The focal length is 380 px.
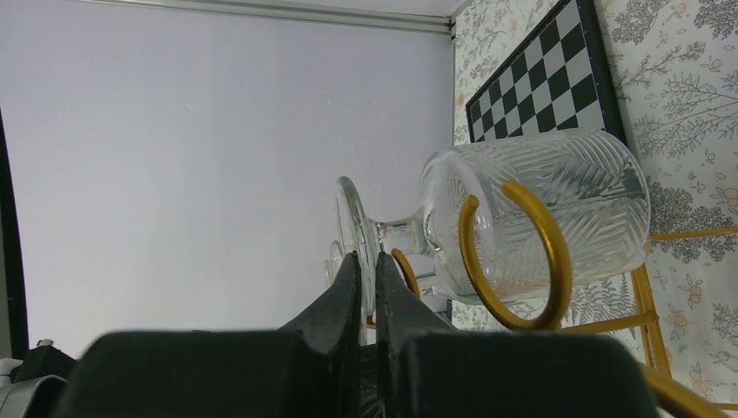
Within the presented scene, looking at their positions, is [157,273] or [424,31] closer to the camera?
[157,273]

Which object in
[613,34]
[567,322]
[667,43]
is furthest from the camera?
[567,322]

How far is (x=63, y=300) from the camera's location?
80.1 cm

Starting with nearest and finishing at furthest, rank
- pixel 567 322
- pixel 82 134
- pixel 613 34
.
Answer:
pixel 613 34, pixel 567 322, pixel 82 134

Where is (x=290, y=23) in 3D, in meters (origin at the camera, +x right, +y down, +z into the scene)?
(-0.186, -0.428, 0.846)

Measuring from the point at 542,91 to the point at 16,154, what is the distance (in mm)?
990

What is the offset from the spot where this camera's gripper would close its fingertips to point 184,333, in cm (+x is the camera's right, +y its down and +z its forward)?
(-1.6, -0.7, -11.5)

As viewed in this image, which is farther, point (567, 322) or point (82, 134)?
point (82, 134)

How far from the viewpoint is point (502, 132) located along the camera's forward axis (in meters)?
0.631

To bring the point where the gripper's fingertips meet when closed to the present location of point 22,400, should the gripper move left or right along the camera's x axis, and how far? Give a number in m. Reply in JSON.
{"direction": "left", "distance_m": 0.118}

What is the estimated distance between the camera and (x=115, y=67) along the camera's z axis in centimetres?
77.8

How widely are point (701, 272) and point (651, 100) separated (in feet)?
0.595

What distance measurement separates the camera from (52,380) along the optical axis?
13.7 cm

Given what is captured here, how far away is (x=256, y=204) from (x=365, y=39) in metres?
0.464

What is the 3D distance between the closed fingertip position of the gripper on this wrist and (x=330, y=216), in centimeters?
76.6

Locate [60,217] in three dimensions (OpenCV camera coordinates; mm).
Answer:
(-657, 8, 783)

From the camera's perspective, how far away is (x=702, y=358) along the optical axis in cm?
35.3

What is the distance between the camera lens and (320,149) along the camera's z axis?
0.888 meters

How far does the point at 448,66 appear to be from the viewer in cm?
93.9

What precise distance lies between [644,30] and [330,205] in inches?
26.21

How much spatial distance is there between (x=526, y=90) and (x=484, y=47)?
0.207 m

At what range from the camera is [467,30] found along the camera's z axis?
78.5 cm

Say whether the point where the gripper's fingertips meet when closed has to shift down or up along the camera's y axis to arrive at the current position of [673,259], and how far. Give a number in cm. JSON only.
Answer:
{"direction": "down", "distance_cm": 2.8}

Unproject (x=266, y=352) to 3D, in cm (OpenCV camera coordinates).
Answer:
(-0.9, 1.2, 3.3)

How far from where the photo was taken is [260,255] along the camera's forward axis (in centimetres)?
88.2

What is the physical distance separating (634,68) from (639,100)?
3.7 centimetres

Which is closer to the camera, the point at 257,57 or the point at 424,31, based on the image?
the point at 257,57
